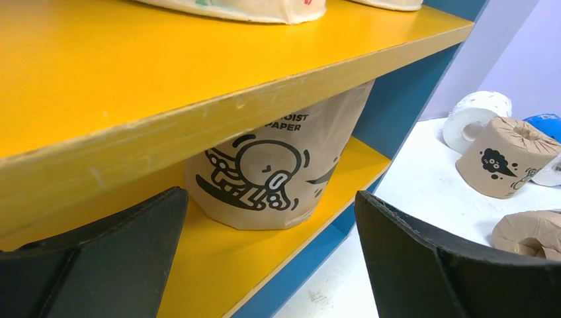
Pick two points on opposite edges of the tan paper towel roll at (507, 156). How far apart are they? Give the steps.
True size ≈ 13.7 cm
Edge pixels: (479, 191), (532, 127)
Apparent size = sqrt((532 - 479)^2 + (191 - 127)^2) = 83 px
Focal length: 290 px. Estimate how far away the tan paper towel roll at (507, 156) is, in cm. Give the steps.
Distance = focal length * true size / apparent size = 290 * 13.7 / 83 = 47.9 cm
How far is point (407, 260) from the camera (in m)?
0.088
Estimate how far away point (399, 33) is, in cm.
12.8
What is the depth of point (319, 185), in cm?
18.2
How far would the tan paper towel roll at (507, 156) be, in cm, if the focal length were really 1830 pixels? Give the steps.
Distance = focal length * true size / apparent size = 1830 * 13.7 / 83 = 302.1 cm
